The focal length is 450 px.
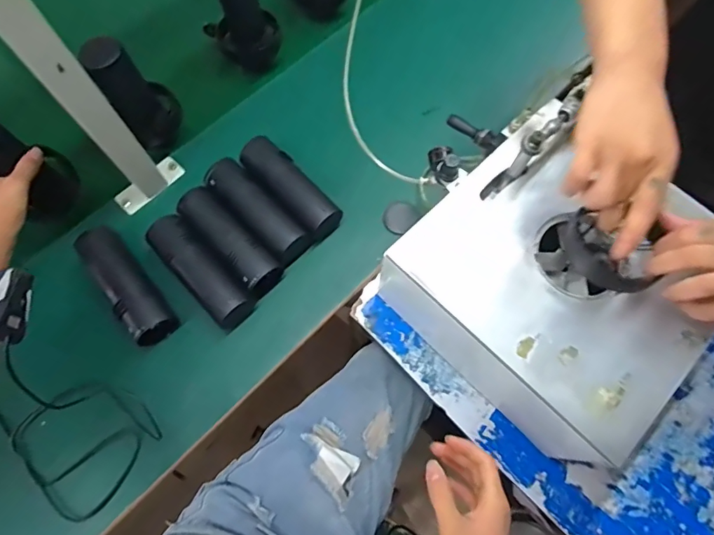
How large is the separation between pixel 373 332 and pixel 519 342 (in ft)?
0.705

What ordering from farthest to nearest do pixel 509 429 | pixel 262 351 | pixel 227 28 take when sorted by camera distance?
pixel 227 28
pixel 262 351
pixel 509 429

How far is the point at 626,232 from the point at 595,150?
0.256ft

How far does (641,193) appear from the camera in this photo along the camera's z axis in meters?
0.403

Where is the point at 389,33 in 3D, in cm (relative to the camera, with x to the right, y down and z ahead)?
(5.7, -41.7, 80.7)

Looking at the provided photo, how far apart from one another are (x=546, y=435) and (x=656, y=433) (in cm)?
14.7

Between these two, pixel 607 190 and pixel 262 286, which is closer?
pixel 607 190

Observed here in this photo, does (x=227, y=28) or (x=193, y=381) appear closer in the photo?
(x=193, y=381)

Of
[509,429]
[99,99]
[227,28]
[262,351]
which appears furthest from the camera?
[227,28]

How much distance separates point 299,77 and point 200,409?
1.788ft

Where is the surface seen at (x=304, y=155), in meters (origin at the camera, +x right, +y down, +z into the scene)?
(-0.089, -0.190, 0.773)

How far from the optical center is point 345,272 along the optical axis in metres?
0.660

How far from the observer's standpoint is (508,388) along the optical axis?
1.951ft

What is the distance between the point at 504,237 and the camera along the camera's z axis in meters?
0.505

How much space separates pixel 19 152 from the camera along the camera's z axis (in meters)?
0.535

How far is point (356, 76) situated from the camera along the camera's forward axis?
0.815 metres

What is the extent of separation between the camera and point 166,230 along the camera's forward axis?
1.930ft

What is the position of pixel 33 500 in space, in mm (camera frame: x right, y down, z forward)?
(-391, 282, 554)

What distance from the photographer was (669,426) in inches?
22.99

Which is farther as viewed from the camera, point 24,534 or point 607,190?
point 24,534

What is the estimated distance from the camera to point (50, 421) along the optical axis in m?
0.564

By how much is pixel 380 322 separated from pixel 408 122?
41.5cm

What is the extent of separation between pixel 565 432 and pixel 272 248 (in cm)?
44.0
